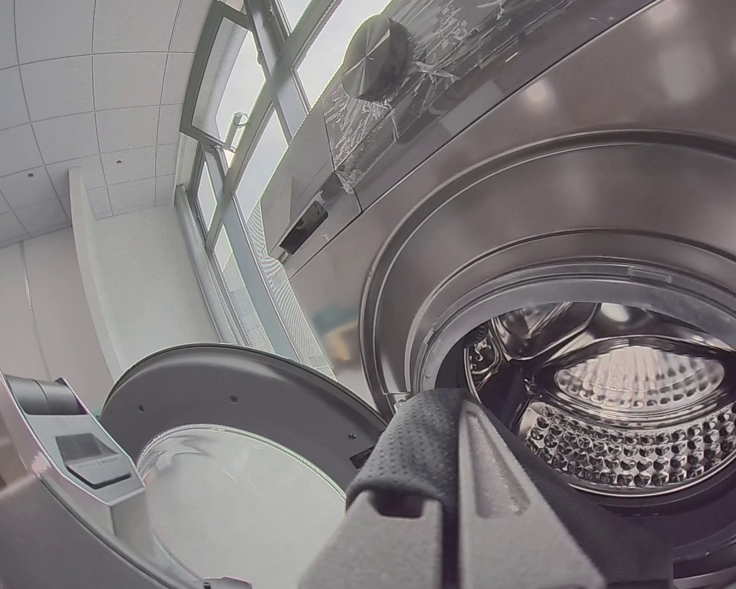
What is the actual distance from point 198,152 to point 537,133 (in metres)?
3.962

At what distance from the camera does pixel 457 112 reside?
5.64 inches

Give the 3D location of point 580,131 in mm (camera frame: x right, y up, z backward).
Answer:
(97, 75, -102)

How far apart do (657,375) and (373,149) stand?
0.523m

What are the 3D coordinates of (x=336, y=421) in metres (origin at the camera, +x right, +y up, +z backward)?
(-0.035, -0.132, -0.310)

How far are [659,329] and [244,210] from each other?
293.7 cm

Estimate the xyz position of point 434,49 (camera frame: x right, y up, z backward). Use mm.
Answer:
(31, 138, -132)

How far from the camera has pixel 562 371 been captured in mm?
473

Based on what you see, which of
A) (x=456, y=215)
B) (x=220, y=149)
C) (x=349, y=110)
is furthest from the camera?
(x=220, y=149)

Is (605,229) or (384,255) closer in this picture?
(605,229)

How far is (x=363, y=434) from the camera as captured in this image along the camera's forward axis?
309 mm

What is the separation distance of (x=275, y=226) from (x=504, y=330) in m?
0.446

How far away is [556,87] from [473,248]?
110 millimetres

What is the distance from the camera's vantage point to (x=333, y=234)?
11.10 inches

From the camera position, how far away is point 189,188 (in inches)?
147.53

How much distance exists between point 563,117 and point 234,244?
2985 millimetres

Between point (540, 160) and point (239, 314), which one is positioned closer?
point (540, 160)

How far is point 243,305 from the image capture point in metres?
3.423

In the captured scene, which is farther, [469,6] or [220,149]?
[220,149]

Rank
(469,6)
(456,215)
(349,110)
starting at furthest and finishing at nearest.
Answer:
(349,110) > (456,215) > (469,6)

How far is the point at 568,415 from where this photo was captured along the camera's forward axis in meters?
0.449

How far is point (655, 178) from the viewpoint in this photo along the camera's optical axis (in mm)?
87

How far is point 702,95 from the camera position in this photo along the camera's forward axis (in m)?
0.053
